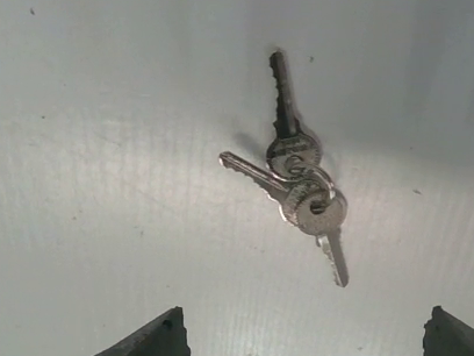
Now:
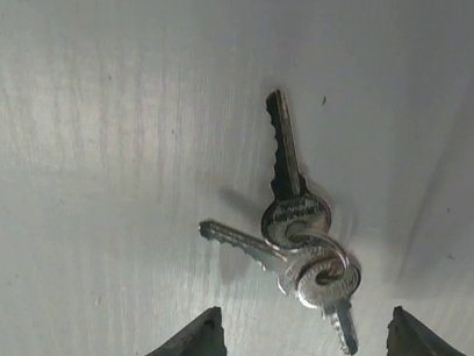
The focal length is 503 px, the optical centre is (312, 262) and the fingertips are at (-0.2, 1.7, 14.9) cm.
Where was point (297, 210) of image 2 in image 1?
[294, 147]
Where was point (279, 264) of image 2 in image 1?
[280, 194]
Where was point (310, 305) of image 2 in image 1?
[306, 232]
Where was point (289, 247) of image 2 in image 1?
[288, 178]
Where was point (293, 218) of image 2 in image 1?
[290, 153]
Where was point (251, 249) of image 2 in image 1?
[259, 179]
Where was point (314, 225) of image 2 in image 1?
[307, 159]
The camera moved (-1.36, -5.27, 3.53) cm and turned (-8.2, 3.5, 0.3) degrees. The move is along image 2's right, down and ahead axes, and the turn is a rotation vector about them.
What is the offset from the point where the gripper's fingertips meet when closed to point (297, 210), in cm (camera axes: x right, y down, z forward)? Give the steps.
Same point in image 1: (294, 147)
Lens distortion: small
Corrected for the turn = (294, 147) rotated by (8.2, -3.5, -0.3) degrees = (261, 68)
Parallax in y = 68 - 210 = -142 px
Pixels from centre = 68 - 262 = -194 px
Depth = (focal length × move down - pixels from centre × move ahead) / parallax = (503 × (-5.27) - (-194) × 3.53) / (-142) = (-2650.81 - (-684.82)) / (-142) = -1965.99 / (-142) = 13.8 cm
Right of the camera = (x - centre x) × depth / focal length = (297 - 312) × 13.8 / 503 = -0.4 cm
Down from the camera = (y - centre y) × depth / focal length = (210 - 262) × 13.8 / 503 = -1.4 cm
Offset = (right, down, depth) - fingertips = (-0.4, -1.4, 13.8) - (-0.2, 1.7, 14.9) = (-0.2, -3.1, -1.1) cm
Between the fingers? no
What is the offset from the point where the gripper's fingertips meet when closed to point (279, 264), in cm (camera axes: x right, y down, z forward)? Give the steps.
Same point in image 1: (280, 194)
Lens distortion: small
Corrected for the turn = (280, 194) rotated by (8.2, -3.5, -0.3) degrees = (247, 118)
Parallax in y = 118 - 264 = -146 px
Pixels from centre = 118 - 262 = -144 px
Depth = (focal length × move down - pixels from centre × move ahead) / parallax = (503 × (-5.27) - (-144) × 3.53) / (-146) = (-2650.81 - (-508.32)) / (-146) = -2142.49 / (-146) = 14.7 cm
Right of the camera = (x - centre x) × depth / focal length = (279 - 312) × 14.7 / 503 = -1.0 cm
Down from the camera = (y - centre y) × depth / focal length = (264 - 262) × 14.7 / 503 = 0.1 cm
Offset = (right, down, depth) - fingertips = (-1.0, 0.1, 14.7) - (-0.2, 1.7, 14.9) = (-0.8, -1.6, -0.2) cm
Between the fingers? maybe
